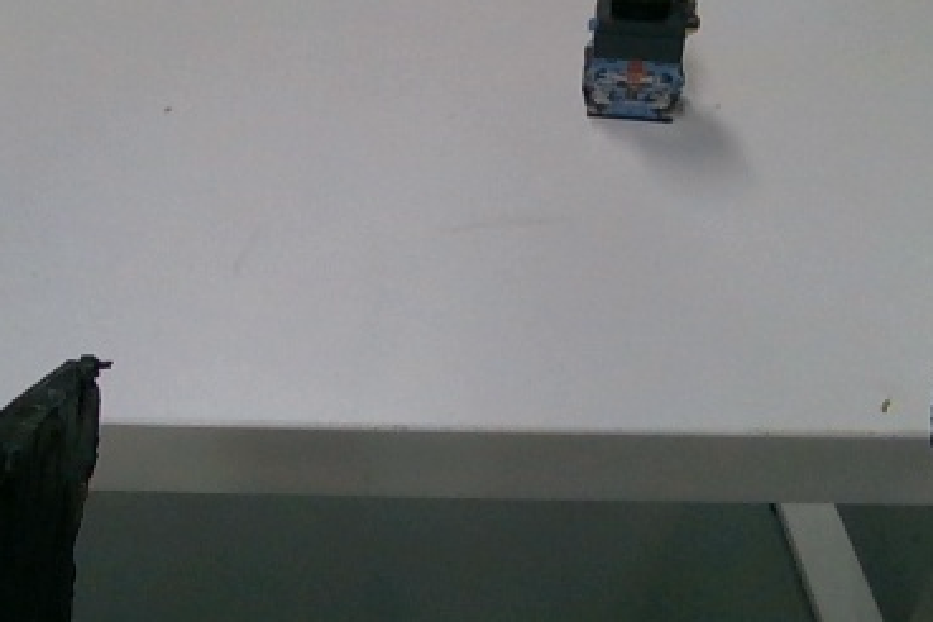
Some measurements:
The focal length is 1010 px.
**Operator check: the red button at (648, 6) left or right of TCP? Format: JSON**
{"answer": "right"}

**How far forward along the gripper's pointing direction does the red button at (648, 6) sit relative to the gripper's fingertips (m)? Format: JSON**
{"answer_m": 0.252}

